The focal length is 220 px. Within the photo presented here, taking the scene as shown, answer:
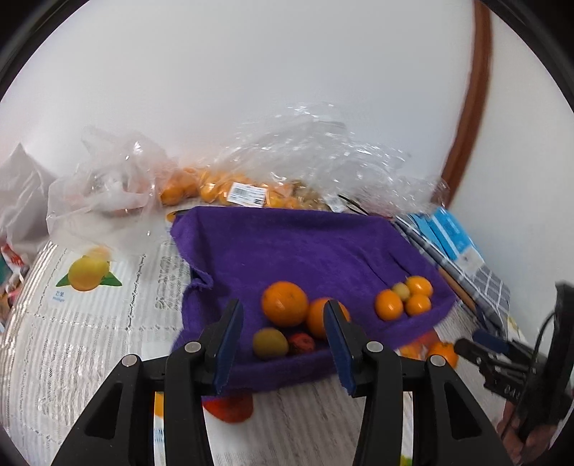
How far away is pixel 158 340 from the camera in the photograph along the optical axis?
0.153 metres

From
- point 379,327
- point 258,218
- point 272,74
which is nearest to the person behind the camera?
point 379,327

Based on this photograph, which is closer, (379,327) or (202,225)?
(379,327)

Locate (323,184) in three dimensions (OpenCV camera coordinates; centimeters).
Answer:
(7.6, -12.3, 40.0)

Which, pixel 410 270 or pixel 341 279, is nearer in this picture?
pixel 341 279

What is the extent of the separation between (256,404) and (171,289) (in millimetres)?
135

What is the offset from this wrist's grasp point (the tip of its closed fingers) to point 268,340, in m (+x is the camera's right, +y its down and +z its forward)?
(-0.011, 0.035, 0.027)

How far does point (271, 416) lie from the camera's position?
0.130m

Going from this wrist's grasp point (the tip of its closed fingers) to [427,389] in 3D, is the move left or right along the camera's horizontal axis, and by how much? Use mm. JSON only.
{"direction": "right", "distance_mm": 51}

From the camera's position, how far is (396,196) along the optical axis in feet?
1.592

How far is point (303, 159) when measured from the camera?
1.315ft

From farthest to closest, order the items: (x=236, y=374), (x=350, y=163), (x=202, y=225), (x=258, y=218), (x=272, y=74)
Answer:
1. (x=350, y=163)
2. (x=272, y=74)
3. (x=258, y=218)
4. (x=202, y=225)
5. (x=236, y=374)

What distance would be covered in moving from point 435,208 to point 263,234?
0.476 meters

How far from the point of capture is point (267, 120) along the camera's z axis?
1.216 feet

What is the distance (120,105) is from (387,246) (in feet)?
1.815

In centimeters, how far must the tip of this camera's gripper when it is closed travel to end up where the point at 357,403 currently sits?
11.9

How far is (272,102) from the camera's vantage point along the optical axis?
35.3 centimetres

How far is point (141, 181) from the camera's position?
0.191 metres

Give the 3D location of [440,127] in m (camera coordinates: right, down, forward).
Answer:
(0.479, -0.371, 0.466)

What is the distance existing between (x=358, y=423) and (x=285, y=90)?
0.498 meters

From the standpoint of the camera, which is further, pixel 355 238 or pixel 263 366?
pixel 355 238

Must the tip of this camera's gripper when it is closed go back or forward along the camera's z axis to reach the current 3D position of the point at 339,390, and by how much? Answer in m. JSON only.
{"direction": "forward", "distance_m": 0.026}

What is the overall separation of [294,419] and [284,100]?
0.474 metres

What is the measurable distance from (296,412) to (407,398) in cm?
11.2

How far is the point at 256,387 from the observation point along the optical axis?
0.442ft

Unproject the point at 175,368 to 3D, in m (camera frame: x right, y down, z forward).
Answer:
(-0.037, 0.041, 0.061)

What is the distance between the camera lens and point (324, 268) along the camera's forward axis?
0.277 metres
